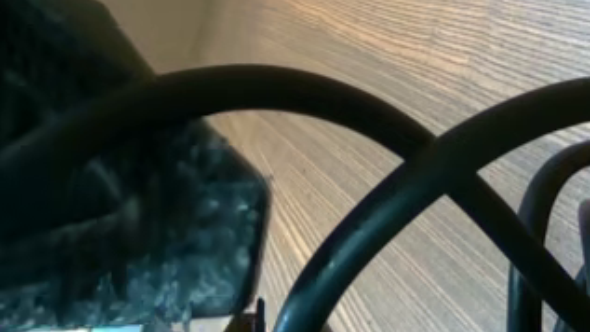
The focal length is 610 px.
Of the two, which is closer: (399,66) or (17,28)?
(17,28)

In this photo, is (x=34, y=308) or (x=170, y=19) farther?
(x=170, y=19)

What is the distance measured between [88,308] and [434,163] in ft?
0.16

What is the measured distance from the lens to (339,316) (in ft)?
1.16

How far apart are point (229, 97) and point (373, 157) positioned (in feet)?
0.94

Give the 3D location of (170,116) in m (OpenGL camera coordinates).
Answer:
(-0.015, 0.006, -0.071)

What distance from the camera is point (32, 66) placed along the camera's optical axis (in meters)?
0.10

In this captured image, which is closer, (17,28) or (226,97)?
(226,97)

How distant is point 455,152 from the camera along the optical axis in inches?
2.87

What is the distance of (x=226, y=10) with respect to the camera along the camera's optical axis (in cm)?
76.7

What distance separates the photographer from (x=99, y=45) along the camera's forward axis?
88 millimetres

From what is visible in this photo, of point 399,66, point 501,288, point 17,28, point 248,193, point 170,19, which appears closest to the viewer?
point 248,193

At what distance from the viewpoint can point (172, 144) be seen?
0.238ft

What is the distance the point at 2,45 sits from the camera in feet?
0.34

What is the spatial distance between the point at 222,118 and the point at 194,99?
60.5 centimetres

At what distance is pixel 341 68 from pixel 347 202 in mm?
98

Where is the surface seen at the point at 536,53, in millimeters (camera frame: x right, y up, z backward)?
(99, 46, -246)

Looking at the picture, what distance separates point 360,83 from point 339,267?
321 millimetres

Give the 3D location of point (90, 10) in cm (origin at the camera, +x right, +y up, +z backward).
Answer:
(-3.6, 2.7, -10.4)

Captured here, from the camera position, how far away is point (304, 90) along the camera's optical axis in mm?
74

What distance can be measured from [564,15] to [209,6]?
0.69 metres

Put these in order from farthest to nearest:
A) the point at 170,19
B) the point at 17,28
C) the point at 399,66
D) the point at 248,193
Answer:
the point at 170,19
the point at 399,66
the point at 17,28
the point at 248,193

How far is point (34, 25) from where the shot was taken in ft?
0.31
